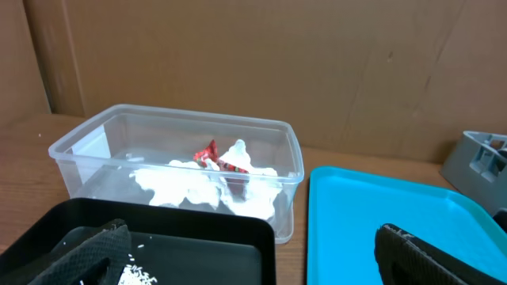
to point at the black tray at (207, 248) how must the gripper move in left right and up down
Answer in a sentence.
Move 2.4 inches left and 7.6 inches down to align with the black tray.
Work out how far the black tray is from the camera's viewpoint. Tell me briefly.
Depth: 12.9 inches.
